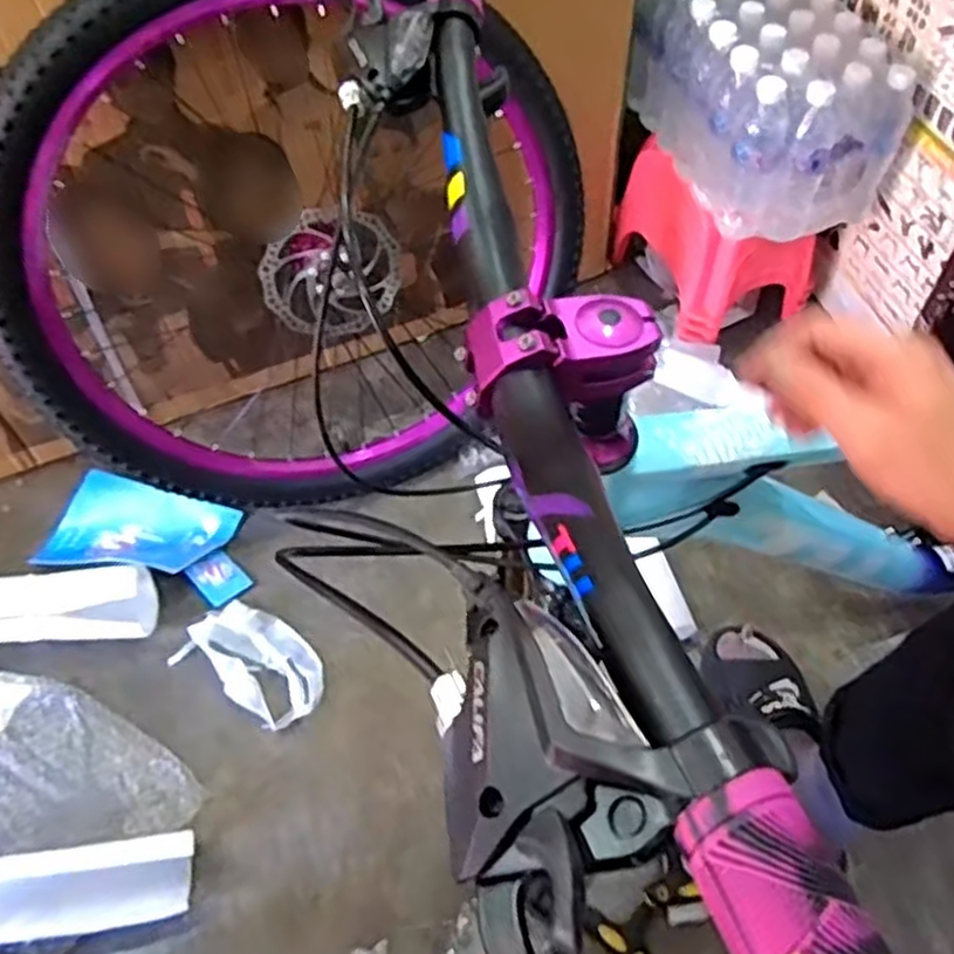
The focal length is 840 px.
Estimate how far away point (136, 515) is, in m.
1.04
